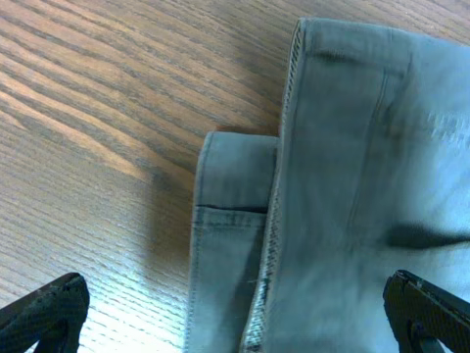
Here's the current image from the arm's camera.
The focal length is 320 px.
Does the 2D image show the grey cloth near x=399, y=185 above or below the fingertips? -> above
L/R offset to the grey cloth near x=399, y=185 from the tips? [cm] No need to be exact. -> right: 10
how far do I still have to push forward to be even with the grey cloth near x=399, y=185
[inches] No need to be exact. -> 4
